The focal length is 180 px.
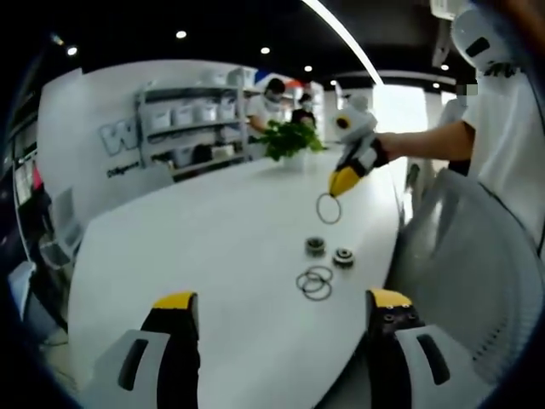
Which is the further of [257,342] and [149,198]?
[149,198]

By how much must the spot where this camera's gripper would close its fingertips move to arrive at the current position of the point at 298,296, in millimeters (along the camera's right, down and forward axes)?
(27, 71, 130)

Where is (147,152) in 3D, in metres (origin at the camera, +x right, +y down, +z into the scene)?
(-1.498, -0.645, 1.621)

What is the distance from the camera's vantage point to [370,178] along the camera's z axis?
2.587ft

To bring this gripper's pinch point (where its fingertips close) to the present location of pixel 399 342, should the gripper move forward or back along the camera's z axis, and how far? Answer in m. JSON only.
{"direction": "back", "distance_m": 0.068}

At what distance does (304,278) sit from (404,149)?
305mm

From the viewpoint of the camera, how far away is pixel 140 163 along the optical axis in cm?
192.0

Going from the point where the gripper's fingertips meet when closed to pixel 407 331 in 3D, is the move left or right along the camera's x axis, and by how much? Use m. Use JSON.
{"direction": "right", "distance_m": 0.056}

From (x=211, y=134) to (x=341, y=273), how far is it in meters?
3.00

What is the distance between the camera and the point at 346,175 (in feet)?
0.80

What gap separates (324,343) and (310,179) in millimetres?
736

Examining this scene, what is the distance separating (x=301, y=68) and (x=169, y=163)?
13.006ft

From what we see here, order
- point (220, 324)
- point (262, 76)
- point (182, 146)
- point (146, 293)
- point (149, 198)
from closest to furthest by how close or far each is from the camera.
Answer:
point (220, 324)
point (146, 293)
point (149, 198)
point (182, 146)
point (262, 76)

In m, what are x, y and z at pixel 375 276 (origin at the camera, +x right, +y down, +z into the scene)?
(0.163, 0.114, 0.259)

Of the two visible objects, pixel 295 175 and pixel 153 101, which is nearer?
pixel 295 175

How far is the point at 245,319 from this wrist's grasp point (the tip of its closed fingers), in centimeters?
14.2

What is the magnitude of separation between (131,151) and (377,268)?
9.112 ft

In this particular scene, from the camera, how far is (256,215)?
519 mm

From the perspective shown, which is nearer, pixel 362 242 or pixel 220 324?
pixel 220 324

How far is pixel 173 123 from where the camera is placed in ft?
5.71

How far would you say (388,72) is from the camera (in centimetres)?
288.2

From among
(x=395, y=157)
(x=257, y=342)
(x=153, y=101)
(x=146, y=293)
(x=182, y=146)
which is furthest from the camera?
(x=182, y=146)

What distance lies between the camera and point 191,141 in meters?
2.46

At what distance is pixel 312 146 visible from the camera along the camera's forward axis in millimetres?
949

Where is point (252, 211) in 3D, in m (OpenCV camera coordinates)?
(-0.077, 0.008, 0.542)

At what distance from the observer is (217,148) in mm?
2461

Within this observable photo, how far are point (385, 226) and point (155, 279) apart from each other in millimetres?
533
